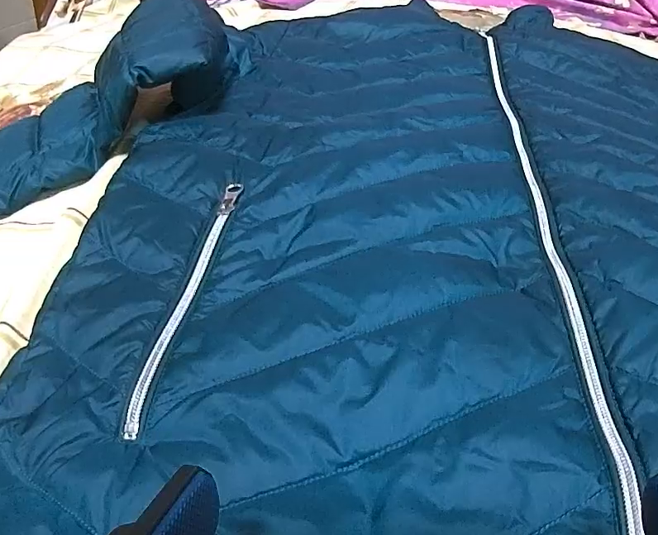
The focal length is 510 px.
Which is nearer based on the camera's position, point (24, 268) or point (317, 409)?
point (317, 409)

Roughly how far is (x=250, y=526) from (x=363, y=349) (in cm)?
8.0

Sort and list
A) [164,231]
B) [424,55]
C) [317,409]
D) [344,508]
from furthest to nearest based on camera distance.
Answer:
[424,55], [164,231], [317,409], [344,508]

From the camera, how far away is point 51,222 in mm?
332

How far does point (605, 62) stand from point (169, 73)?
0.430m

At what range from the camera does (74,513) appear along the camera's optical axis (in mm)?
153

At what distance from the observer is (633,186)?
284mm

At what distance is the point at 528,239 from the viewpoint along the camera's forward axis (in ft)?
0.822

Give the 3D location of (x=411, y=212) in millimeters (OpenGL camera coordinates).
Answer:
(42, 29, -265)

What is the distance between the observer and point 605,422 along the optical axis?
0.527 feet

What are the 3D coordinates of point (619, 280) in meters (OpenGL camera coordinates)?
(0.138, -0.003, -0.216)

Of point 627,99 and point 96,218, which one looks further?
point 627,99

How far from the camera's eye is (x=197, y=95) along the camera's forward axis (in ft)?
1.217

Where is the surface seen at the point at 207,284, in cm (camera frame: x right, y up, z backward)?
(-5.9, -0.7, -24.5)

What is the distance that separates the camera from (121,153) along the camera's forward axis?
0.369 m

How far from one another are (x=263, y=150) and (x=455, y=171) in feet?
0.411

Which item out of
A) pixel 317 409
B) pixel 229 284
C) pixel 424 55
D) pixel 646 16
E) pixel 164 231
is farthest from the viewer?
pixel 646 16

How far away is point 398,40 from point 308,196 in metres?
0.285

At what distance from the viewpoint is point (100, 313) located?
230 mm

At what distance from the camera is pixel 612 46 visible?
49.6cm

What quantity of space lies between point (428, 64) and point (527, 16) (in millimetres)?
199

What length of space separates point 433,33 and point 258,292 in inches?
15.54

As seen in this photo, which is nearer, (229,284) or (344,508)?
(344,508)
